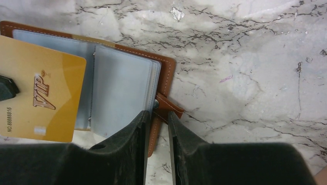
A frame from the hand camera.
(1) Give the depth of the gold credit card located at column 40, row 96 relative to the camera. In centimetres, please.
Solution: 13 cm
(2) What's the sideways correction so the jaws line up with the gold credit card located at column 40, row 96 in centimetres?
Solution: Left: 9 cm
